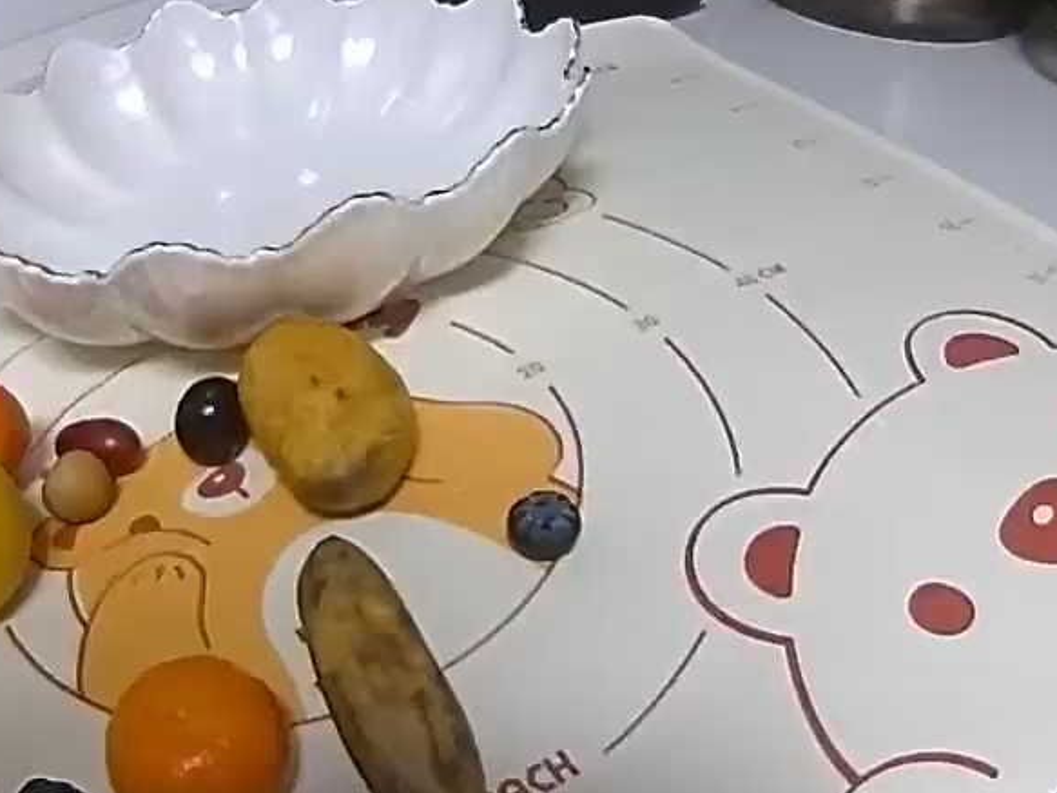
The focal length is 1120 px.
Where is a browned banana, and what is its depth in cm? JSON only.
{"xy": [397, 712], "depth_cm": 25.4}
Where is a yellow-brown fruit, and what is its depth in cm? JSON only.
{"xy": [329, 412], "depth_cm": 32.6}
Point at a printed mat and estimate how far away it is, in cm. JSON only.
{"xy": [1010, 663], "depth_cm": 28.6}
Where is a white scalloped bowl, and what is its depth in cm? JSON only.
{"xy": [265, 156], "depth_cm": 51.5}
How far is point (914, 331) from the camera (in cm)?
40.3
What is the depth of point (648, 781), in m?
0.265
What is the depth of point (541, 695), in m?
0.285
